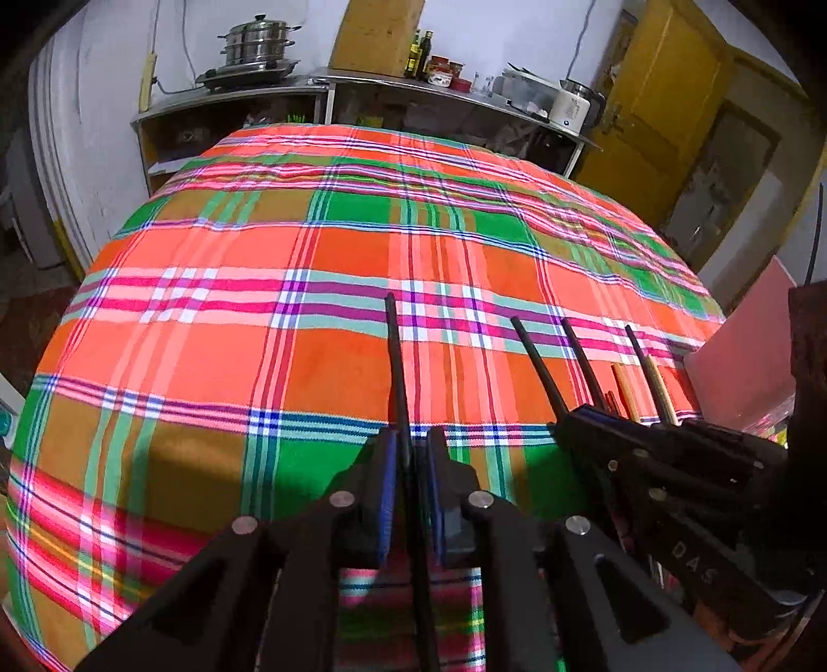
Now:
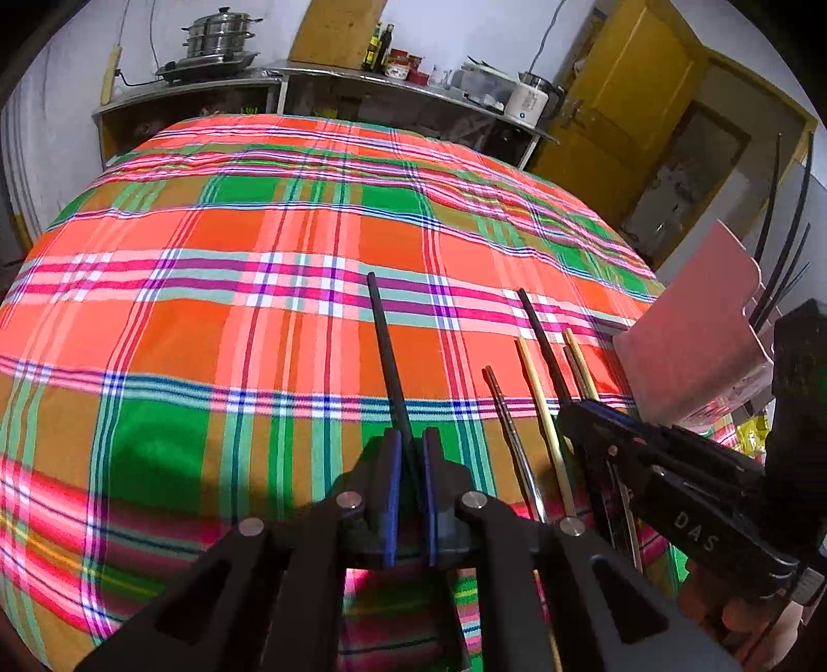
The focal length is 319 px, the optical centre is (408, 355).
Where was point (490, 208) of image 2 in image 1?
[576, 233]
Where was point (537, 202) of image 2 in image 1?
[609, 225]
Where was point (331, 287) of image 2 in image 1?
[476, 319]
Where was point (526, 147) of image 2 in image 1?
[571, 155]
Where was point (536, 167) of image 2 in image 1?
[579, 174]
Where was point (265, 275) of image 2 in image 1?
[412, 305]
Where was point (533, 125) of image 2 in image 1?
[577, 133]
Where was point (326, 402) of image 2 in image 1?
[495, 431]
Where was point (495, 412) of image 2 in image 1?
hidden
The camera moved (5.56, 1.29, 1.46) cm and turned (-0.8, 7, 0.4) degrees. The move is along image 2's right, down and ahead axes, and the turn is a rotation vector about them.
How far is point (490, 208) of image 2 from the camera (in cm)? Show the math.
In image 1: (576, 233)
Lens distortion: too large to triangulate
Depth by eye ≈ 27.2 cm
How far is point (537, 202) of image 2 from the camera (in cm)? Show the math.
In image 1: (609, 225)
Lens distortion: too large to triangulate
Depth by eye ≈ 32.5 cm
